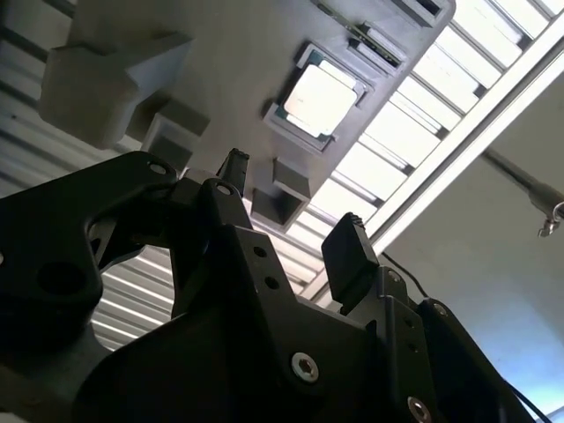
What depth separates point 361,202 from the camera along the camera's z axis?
320 mm

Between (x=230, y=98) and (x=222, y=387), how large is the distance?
0.23 meters

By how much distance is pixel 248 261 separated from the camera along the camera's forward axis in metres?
0.08

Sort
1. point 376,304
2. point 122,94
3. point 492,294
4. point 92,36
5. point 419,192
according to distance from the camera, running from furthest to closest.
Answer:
point 492,294 → point 419,192 → point 92,36 → point 122,94 → point 376,304

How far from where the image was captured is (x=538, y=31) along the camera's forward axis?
0.812ft

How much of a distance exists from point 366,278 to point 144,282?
0.31 m

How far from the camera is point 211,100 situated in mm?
263

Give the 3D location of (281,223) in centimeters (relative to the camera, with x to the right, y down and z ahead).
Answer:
(0.0, 1.0, 28.1)

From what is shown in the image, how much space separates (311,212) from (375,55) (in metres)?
0.15

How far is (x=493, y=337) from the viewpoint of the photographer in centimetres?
172.8

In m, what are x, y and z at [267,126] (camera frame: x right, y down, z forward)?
(-0.011, -0.066, 0.274)

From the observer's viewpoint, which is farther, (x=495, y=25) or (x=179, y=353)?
(x=495, y=25)

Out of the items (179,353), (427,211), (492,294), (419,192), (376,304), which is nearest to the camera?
(179,353)

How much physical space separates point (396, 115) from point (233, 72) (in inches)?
5.17

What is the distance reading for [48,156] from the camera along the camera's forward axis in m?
0.29

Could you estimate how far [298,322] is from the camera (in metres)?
0.07

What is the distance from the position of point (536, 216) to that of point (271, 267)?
5.255ft

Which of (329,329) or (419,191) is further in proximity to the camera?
(419,191)

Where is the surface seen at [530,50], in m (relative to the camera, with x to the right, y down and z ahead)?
(0.182, -0.118, 0.253)

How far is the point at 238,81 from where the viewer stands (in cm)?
25.6

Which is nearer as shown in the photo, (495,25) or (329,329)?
(329,329)

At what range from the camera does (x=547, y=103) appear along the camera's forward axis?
1.10 m

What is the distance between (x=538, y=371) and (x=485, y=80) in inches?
89.83
